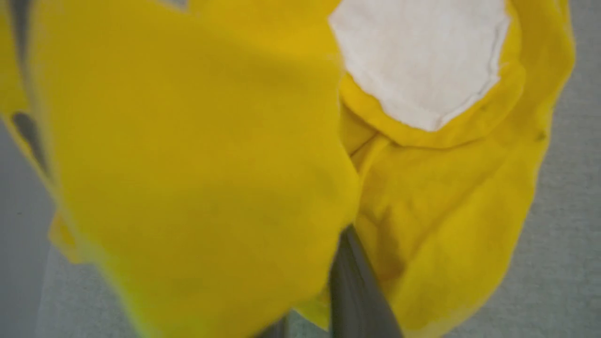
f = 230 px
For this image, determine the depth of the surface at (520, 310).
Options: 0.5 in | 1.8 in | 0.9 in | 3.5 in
3.5 in
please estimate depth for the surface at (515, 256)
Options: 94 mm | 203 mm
94 mm
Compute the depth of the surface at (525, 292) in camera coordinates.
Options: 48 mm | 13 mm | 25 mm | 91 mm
91 mm
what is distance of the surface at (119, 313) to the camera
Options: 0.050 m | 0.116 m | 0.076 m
0.116 m
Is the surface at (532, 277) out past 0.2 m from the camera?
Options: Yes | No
No
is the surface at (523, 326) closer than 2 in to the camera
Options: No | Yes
No
